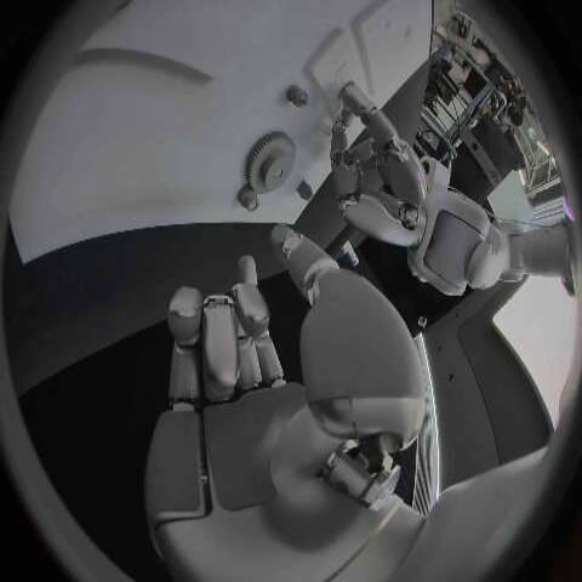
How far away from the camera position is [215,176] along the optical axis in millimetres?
131

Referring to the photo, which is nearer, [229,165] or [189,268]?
[229,165]

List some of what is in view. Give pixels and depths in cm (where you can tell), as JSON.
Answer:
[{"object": "gear", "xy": [270, 157], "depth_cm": 14.0}, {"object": "board", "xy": [135, 146]}]

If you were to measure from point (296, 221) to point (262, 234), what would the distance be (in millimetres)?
91

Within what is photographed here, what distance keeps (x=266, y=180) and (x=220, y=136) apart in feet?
0.194

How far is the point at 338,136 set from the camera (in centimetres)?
16.2

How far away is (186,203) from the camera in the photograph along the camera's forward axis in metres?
0.128

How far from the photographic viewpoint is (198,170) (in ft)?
0.374

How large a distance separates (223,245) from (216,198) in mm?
83

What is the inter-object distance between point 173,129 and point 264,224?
19.6 centimetres

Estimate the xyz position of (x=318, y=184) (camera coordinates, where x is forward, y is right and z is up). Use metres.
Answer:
(0.271, 0.057, 0.153)

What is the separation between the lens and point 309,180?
0.242 m

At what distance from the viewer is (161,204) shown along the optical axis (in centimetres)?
11.0

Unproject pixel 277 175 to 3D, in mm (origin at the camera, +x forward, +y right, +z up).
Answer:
(158, -10, 98)

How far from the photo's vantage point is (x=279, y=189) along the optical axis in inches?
8.43

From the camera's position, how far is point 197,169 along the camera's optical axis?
112mm

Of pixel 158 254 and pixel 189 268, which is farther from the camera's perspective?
pixel 189 268

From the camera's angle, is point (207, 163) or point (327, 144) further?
point (327, 144)
